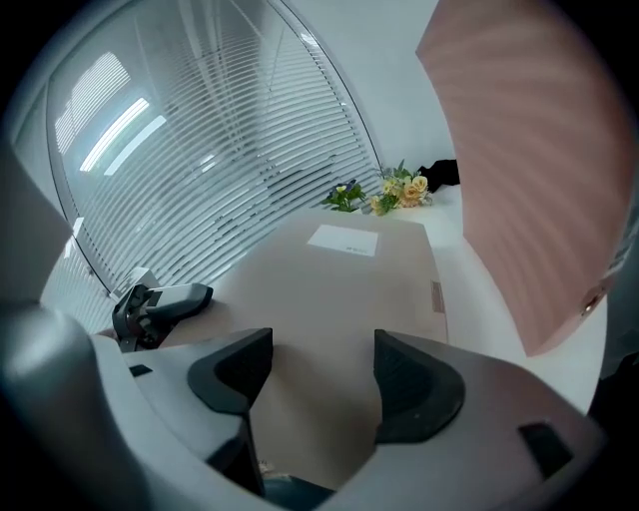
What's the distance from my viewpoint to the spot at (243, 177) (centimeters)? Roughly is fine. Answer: 38 cm
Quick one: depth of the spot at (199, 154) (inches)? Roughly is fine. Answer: 12 in
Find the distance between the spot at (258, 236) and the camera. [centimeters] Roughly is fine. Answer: 44 cm
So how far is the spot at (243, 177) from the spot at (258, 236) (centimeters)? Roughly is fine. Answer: 18 cm
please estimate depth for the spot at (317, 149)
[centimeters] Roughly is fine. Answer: 43 cm
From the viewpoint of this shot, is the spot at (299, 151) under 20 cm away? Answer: no
